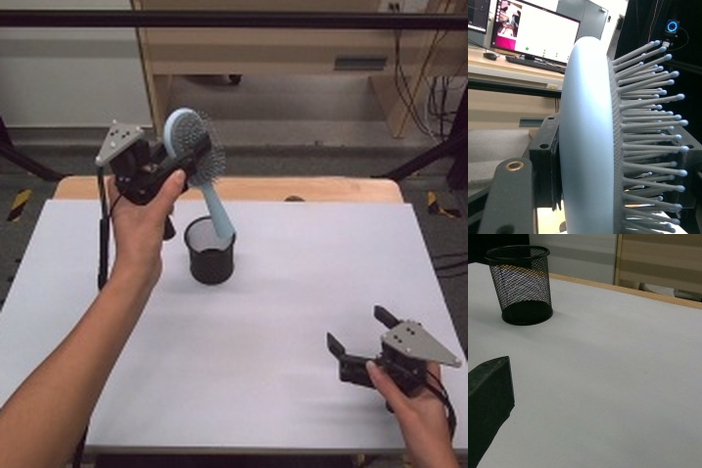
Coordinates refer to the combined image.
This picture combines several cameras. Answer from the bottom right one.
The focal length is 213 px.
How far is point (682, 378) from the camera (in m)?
0.23
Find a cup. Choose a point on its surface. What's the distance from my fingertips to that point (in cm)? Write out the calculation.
Where the fingertips would meet: pixel (607, 363), depth ≈ 11.2 cm
Cup: pixel (521, 284), depth ≈ 29.0 cm
Forward = object depth - fingertip depth = 29.0 - 11.2 = 17.8 cm
Right of the fingertips ≈ -10.4 cm
Down from the fingertips ≈ -9.8 cm
Straight-line distance = √(forward² + right² + down²) = √(17.8² + (-10.4)² + (-9.8)²) = 22.8 cm
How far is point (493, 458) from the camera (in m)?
0.16
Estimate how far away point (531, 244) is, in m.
1.70
